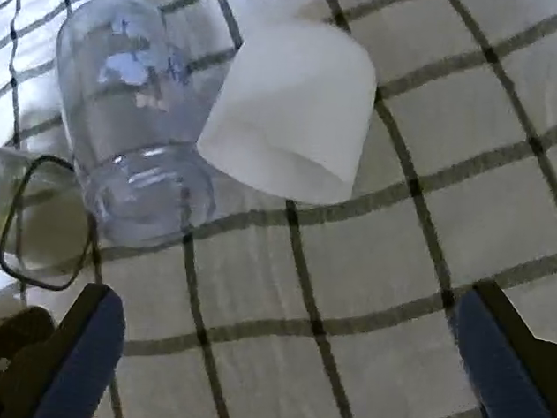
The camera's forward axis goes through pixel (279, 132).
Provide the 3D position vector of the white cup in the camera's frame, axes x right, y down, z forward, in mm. (2, -15, 206)
